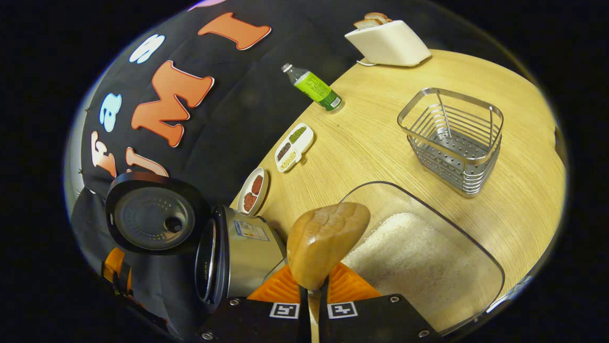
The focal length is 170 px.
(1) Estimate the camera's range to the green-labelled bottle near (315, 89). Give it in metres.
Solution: 0.365 metres
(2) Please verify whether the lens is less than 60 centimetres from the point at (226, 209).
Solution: yes
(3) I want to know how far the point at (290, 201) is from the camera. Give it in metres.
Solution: 0.399 metres
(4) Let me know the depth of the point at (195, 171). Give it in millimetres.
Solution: 665 millimetres
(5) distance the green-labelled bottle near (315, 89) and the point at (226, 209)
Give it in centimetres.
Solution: 35.3 centimetres
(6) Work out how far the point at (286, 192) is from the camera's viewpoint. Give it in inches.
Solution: 16.9 inches
